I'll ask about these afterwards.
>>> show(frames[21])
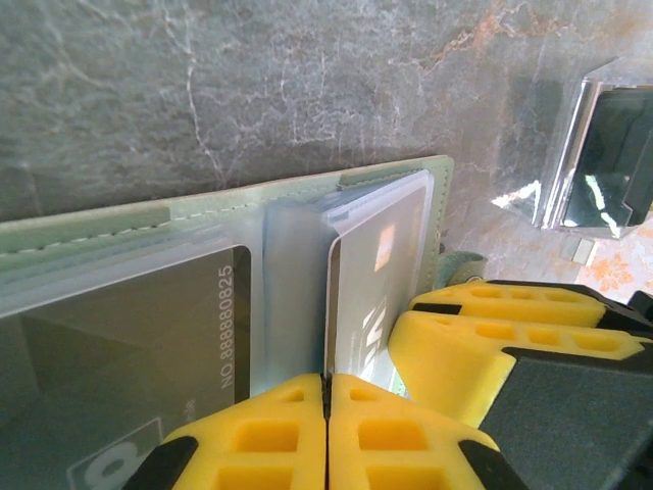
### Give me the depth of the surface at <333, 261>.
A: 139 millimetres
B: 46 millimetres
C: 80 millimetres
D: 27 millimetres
C: 80 millimetres

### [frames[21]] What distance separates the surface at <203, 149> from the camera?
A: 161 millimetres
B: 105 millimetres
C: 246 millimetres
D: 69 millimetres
D: 69 millimetres

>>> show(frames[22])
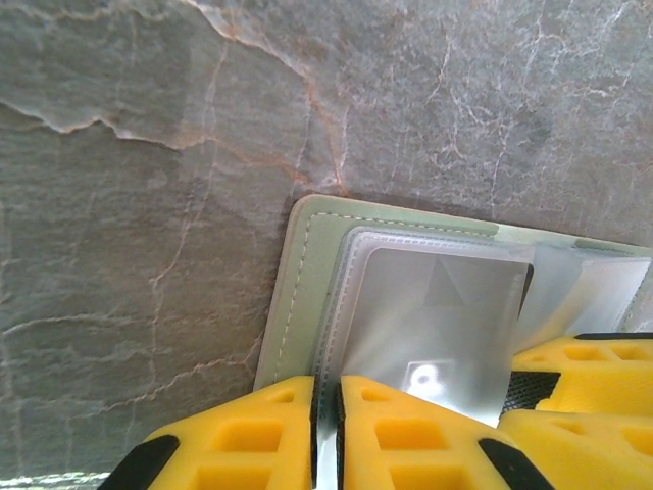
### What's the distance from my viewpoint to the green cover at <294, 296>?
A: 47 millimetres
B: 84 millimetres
B: 84 millimetres

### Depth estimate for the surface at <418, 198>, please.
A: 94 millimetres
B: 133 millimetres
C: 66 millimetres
A: 94 millimetres

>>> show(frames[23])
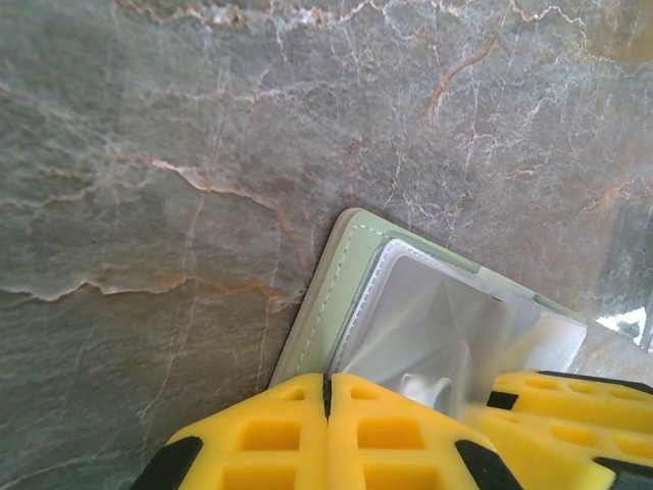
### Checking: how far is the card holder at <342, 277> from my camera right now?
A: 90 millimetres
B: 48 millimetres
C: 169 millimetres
A: 90 millimetres

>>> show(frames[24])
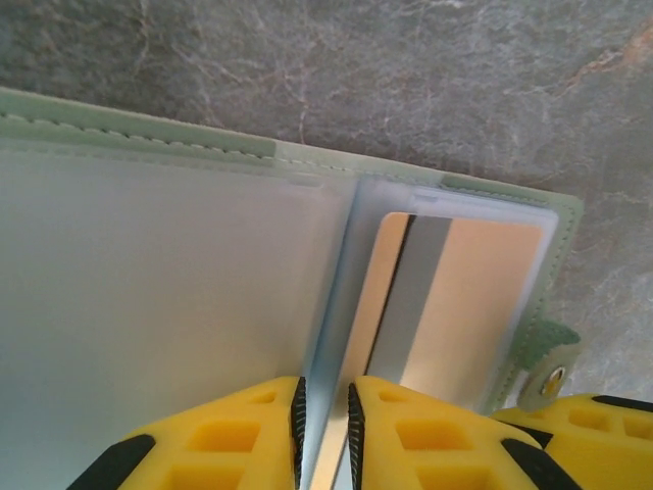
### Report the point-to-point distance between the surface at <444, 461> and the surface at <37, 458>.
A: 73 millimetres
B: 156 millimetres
A: 73 millimetres

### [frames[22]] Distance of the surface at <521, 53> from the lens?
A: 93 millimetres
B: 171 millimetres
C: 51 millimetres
A: 93 millimetres

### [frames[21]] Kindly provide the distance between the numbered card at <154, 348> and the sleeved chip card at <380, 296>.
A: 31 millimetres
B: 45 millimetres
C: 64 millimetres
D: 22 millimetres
C: 64 millimetres

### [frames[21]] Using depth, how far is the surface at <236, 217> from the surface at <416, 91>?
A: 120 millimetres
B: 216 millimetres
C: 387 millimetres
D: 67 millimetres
D: 67 millimetres

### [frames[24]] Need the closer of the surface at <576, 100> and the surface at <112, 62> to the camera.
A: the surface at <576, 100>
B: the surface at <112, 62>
B: the surface at <112, 62>

